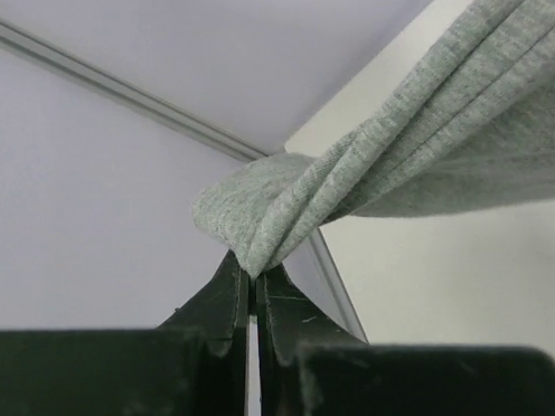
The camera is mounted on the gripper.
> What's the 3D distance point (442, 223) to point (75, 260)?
roughly 488 millimetres
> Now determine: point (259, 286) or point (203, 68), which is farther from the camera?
point (203, 68)
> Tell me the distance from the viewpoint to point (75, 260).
roughly 467 millimetres
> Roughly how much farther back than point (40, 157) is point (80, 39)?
roughly 126 millimetres
